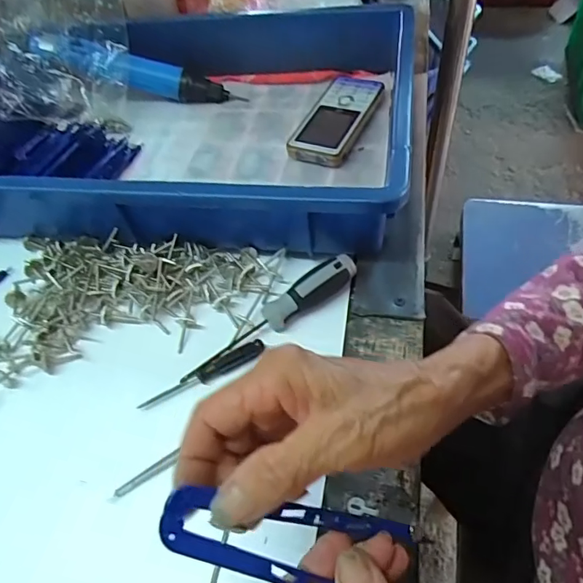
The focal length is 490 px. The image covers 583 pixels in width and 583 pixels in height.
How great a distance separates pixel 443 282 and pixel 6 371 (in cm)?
97.9

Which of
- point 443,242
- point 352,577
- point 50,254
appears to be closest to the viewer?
point 352,577

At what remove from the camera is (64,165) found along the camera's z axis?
18.92 inches

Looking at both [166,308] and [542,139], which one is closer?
[166,308]

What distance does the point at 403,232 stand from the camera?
1.301 ft

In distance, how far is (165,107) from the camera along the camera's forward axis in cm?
55.3

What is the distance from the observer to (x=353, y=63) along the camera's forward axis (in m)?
0.558

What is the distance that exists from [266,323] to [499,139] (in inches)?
59.67

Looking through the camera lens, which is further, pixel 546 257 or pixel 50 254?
pixel 546 257

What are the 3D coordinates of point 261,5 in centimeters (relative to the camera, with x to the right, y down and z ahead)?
(-3.5, -33.7, 57.9)

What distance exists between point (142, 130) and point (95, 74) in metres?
0.074

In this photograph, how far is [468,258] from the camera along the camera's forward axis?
3.635 ft

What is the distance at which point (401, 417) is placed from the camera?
19.5 cm

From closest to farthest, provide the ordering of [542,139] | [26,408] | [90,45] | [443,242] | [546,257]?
1. [26,408]
2. [90,45]
3. [546,257]
4. [443,242]
5. [542,139]

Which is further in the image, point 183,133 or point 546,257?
point 546,257

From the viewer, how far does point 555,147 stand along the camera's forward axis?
1556 mm

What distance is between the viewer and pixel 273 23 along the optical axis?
0.528m

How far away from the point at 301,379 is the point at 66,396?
229 mm

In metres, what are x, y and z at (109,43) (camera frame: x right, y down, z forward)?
(-0.189, -0.259, 0.511)

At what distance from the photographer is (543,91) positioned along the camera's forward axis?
5.807 feet

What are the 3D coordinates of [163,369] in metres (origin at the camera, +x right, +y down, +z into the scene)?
(-0.093, 0.057, 0.356)

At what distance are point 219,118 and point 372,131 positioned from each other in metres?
0.170

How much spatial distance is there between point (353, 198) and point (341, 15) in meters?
0.290
